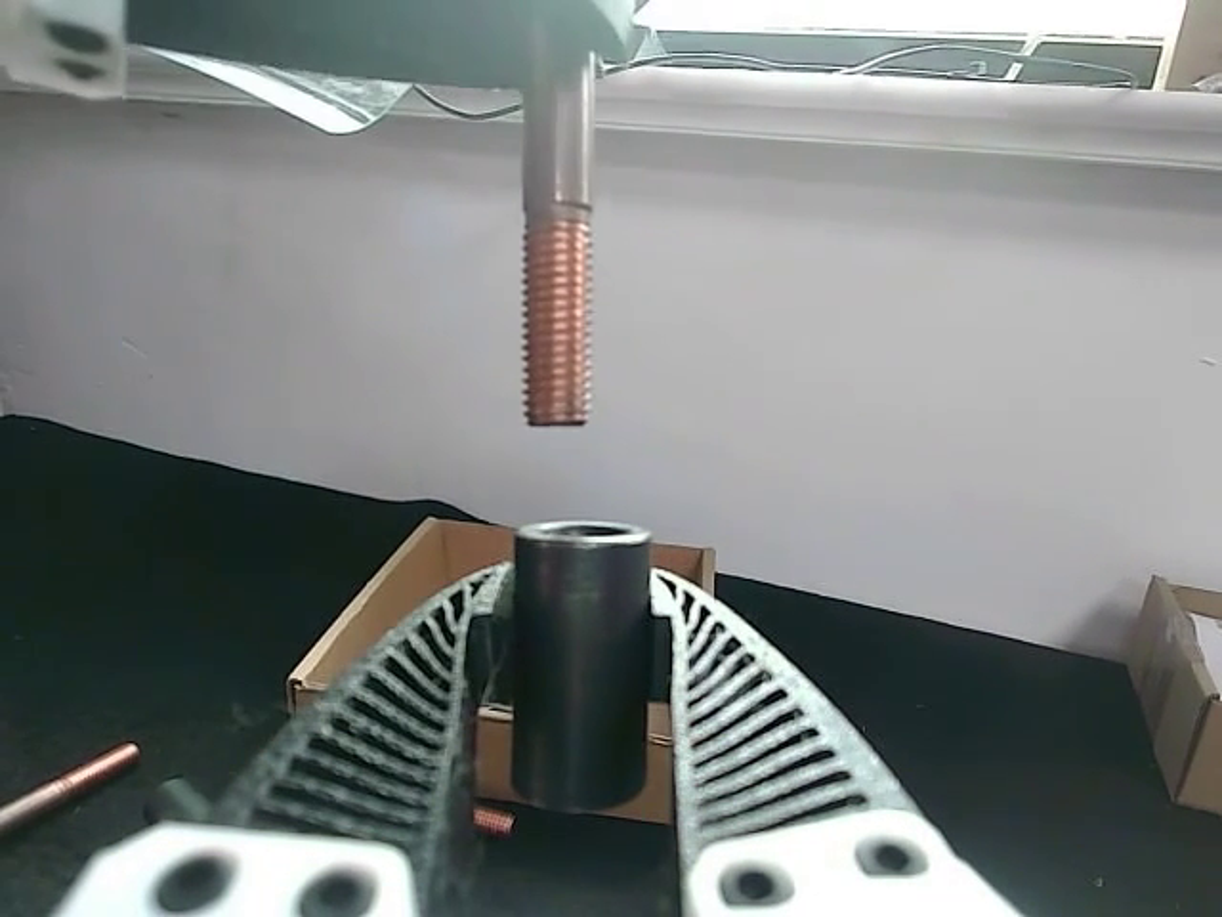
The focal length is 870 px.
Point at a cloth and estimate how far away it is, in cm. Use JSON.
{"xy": [172, 612], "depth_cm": 47.7}
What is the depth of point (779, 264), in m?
0.46
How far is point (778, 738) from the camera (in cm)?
9.6
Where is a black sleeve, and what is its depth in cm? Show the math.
Pixel: (579, 658)
Opposite edges: (508, 666), (652, 666)
Apparent size = 652 − 508 = 144 px
True size ≈ 2.1 cm
Depth = focal length × true size / apparent size = 870 × 2.1 / 144 = 12.7 cm
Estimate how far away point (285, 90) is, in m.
0.41
